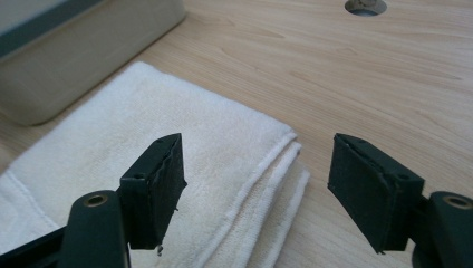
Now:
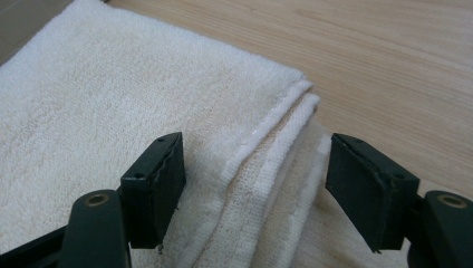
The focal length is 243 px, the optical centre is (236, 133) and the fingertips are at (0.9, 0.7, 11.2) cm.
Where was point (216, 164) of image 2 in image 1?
[235, 185]
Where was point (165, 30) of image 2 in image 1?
[199, 92]
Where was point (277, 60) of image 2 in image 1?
[275, 117]
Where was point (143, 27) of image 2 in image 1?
[183, 89]
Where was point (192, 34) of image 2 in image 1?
[218, 96]
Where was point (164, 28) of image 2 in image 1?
[198, 91]
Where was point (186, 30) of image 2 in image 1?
[214, 93]
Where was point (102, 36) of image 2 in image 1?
[154, 93]
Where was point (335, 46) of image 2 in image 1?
[318, 102]
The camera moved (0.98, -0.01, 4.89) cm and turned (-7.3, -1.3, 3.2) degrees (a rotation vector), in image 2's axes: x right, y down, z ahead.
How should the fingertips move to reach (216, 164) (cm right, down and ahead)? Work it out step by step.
Same point in image 1: (235, 185)
Lens distortion: small
Without the rotation = (235, 185) rotated by (7.3, 1.3, -3.2) degrees = (242, 153)
Disparity in x = 242 − 216 = 26 px
Pixels from centre = 242 − 236 = 6 px
Depth = (focal length × move right − pixels from centre × move ahead) ÷ disparity = (243 × 0.98 − 6 × 4.89) ÷ 26 = (238.14 − 29.34) ÷ 26 = 208.8 ÷ 26 = 8.0 cm
Right of the camera = (x − centre x) × depth ÷ focal length = (216 − 236) × 8.0 ÷ 243 = -0.7 cm
Down from the camera = (y − centre y) × depth ÷ focal length = (164 − 133) × 8.0 ÷ 243 = 1.0 cm
From the fingertips = (right, down, depth) − fingertips = (-0.7, 1.0, 8.0) − (0.9, 0.7, 11.2) = (-1.6, 0.3, -3.2) cm
Between the fingers? maybe
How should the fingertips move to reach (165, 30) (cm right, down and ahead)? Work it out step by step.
Same point in image 1: (199, 92)
Lens distortion: small
Without the rotation = (199, 92) rotated by (7.3, 1.3, -3.2) degrees = (200, 62)
Disparity in x = 200 − 165 = 35 px
Pixels from centre = 200 − 236 = -36 px
Depth = (focal length × move right − pixels from centre × move ahead) ÷ disparity = (243 × 0.98 − (-36) × 4.89) ÷ 35 = (238.14 − (-176.04)) ÷ 35 = 414.18 ÷ 35 = 11.8 cm
Right of the camera = (x − centre x) × depth ÷ focal length = (165 − 236) × 11.8 ÷ 243 = -3.4 cm
Down from the camera = (y − centre y) × depth ÷ focal length = (30 − 133) × 11.8 ÷ 243 = -5.0 cm
From the fingertips = (right, down, depth) − fingertips = (-3.4, -5.0, 11.8) − (0.9, 0.7, 11.2) = (-4.3, -5.7, 0.6) cm
Between the fingers? no
